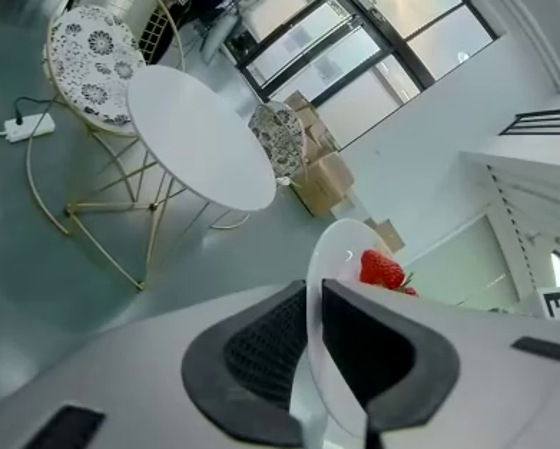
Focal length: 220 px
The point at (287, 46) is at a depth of 318 cm.
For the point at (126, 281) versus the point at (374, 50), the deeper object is the point at (374, 50).
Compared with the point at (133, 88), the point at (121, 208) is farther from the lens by 53 cm.
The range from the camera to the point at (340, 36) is 283 cm.
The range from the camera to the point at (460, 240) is 319 cm.
